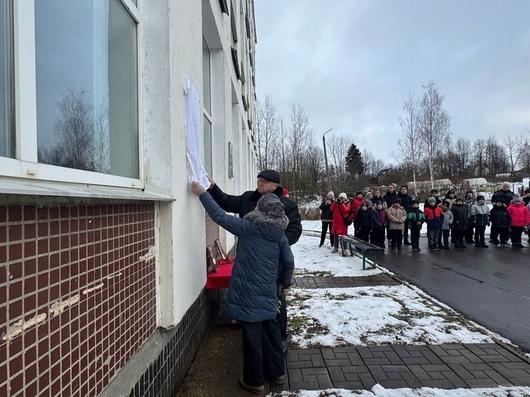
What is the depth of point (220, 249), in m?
5.113
